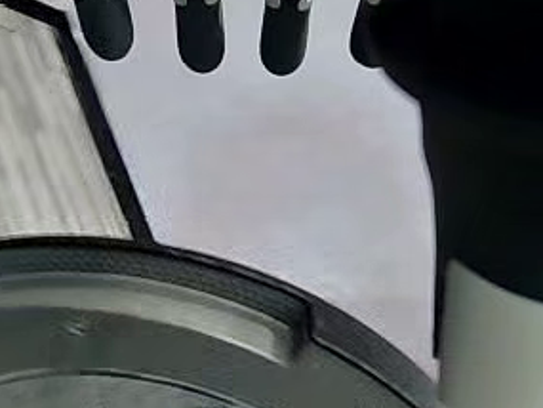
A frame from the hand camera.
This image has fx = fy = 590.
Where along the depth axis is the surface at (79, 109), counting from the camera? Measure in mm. The depth is 1209 mm.
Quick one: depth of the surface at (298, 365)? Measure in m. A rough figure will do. Somewhere near 0.22 m.
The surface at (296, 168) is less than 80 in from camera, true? Yes
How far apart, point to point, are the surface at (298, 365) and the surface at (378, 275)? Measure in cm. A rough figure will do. Just about 75 cm.
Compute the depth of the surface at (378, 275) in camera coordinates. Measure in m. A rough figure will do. The camera is 0.95 m from the surface at (378, 275).
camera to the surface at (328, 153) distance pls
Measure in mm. The surface at (328, 153) sits about 1006 mm away.
